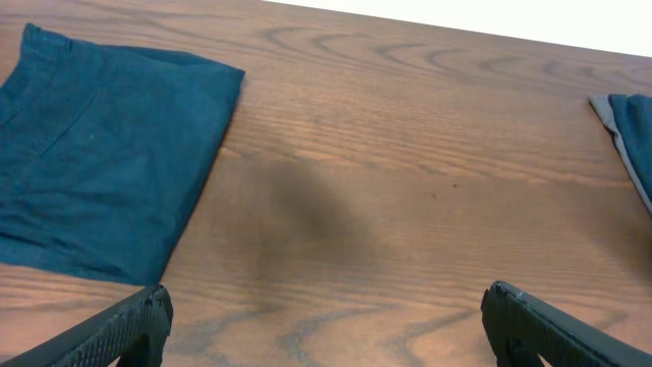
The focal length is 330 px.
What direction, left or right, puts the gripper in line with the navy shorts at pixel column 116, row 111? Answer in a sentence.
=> To bring the tool in line with the navy shorts at pixel column 116, row 111, nudge it left.
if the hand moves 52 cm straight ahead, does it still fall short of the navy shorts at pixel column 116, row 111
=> No.
